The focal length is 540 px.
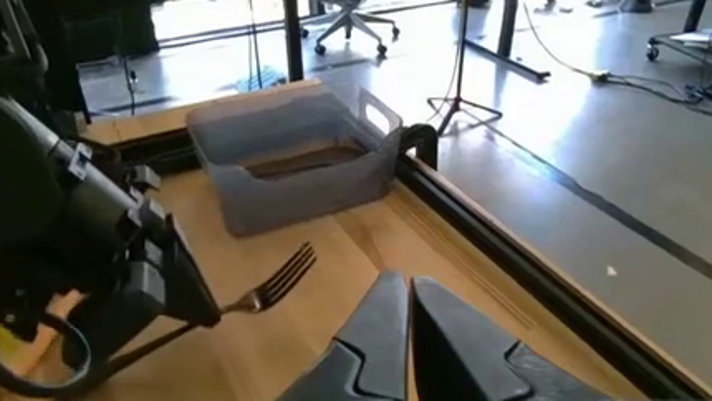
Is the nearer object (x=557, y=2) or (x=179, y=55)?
(x=179, y=55)

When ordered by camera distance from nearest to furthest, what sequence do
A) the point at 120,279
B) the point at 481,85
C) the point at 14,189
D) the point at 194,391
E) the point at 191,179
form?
the point at 14,189, the point at 120,279, the point at 194,391, the point at 191,179, the point at 481,85

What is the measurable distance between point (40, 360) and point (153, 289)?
18.9cm

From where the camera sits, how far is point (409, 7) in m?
4.118

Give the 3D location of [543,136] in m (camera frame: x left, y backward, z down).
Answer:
(-0.882, -2.505, -0.299)

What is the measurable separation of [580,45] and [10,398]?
12.428 ft

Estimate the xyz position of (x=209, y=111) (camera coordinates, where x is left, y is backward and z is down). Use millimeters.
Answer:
(170, -632, -103)

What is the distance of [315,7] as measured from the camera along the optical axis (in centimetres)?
347.8

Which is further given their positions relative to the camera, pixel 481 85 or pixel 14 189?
pixel 481 85

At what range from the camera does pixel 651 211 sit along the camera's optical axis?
200.2 cm

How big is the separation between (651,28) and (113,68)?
11.998ft

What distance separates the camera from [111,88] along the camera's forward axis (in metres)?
3.008

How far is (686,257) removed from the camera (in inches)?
69.72

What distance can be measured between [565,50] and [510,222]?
79.42 inches

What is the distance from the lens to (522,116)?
2.694 metres

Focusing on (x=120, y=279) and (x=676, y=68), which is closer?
(x=120, y=279)

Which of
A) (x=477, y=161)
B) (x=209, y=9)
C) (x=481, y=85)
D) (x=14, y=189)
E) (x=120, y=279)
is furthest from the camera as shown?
(x=209, y=9)

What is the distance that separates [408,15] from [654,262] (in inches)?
115.39

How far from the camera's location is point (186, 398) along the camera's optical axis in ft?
1.210

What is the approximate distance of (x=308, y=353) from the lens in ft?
1.312

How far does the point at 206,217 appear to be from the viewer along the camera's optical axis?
0.546m

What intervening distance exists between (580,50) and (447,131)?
1509mm

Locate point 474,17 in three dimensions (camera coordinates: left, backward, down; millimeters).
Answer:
(-876, -3960, -1351)
